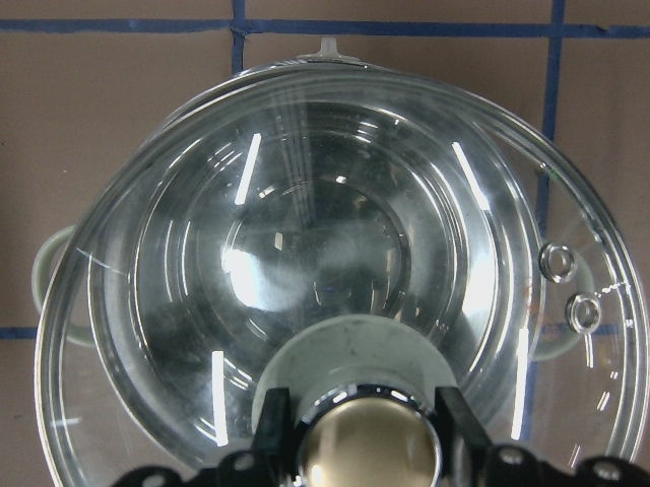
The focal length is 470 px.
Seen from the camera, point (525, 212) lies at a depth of 22.9 centimetres.
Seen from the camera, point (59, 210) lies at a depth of 36.5 centimetres.
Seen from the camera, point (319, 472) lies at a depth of 13.2 centimetres.
